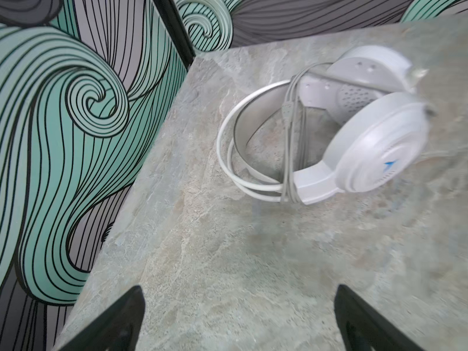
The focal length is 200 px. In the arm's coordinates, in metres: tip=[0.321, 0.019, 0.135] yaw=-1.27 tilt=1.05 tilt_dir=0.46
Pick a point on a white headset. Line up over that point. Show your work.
White headset: at (372, 145)
Where the gripper would land: (270, 304)
Gap right in the image ≈ 0.104 m
Gap up in the image ≈ 0.101 m
Image right, in the arm's axes = (cos(yaw), sin(yaw)) = (cos(-1.27), sin(-1.27)) = (0.296, -0.955)
Image up, in the arm's axes = (-sin(yaw), cos(yaw)) = (0.955, 0.296)
Move = gap right × image right + gap up × image up = 0.104 × (0.296, -0.955) + 0.101 × (0.955, 0.296) = (0.127, -0.069) m
Target = tip + move = (0.321, 0.019) + (0.127, -0.069) = (0.448, -0.050) m
Length of the move = √(0.127² + (-0.069)²) = 0.145 m
Lined up already (within 0.02 m)? 0.145 ≥ 0.02, so no
